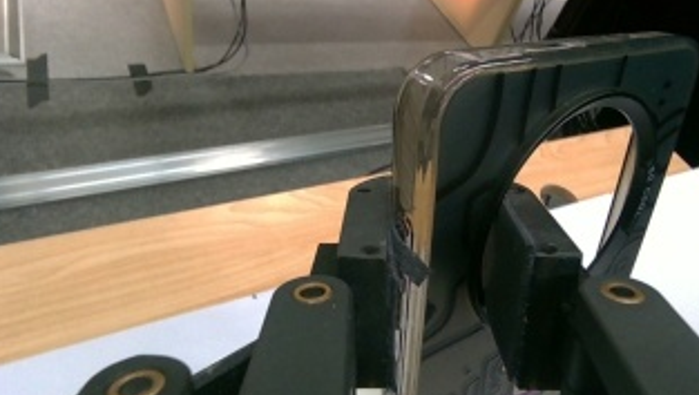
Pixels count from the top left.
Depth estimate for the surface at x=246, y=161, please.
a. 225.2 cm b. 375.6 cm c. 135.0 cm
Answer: c
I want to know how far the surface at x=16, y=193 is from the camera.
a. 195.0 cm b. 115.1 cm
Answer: b
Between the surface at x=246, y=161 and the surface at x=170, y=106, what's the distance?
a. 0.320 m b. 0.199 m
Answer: a
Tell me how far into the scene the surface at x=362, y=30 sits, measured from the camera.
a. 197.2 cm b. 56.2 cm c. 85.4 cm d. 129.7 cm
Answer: a
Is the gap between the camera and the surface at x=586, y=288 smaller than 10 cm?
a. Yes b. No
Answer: a
